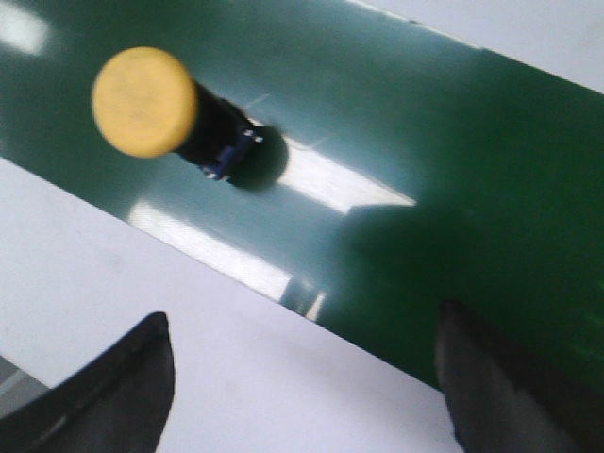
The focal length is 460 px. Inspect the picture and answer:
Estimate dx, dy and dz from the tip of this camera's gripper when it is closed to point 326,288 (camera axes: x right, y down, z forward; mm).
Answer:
(9, 2, 100)

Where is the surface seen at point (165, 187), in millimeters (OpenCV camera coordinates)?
(-70, -15, 231)

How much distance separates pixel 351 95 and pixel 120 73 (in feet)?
0.34

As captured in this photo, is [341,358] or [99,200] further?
[341,358]

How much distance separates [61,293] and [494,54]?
0.985 ft

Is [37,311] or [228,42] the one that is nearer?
[228,42]

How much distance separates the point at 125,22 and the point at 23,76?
63 millimetres

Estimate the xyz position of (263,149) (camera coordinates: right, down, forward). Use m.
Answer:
(-0.020, -0.032, 0.222)

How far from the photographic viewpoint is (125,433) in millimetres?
87

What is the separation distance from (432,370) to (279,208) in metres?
0.10

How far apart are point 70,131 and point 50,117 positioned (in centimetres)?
1.3

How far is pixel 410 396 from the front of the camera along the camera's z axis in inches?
10.91

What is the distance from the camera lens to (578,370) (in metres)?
0.20

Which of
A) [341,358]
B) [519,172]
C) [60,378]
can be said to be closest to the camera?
[519,172]

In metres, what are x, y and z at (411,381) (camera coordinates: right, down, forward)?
(0.063, 0.098, 0.277)

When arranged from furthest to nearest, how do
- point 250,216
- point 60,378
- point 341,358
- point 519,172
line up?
point 60,378, point 341,358, point 250,216, point 519,172

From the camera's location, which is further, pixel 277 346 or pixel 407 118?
pixel 277 346

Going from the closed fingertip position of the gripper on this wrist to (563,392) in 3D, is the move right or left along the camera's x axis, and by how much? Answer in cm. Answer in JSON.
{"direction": "right", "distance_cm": 4.1}

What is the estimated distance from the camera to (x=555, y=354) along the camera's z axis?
0.653 ft

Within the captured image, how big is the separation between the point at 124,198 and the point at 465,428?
0.633ft

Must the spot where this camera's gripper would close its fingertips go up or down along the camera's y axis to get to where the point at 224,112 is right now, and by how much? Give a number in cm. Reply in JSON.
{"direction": "up", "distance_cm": 7.2}

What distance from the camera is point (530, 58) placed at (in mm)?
258

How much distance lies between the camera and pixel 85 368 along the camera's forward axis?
0.279 ft

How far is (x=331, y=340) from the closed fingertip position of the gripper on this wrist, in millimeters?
174

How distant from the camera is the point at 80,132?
23.9cm

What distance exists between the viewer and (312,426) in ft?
0.94

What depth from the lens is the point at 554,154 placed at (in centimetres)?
19.8
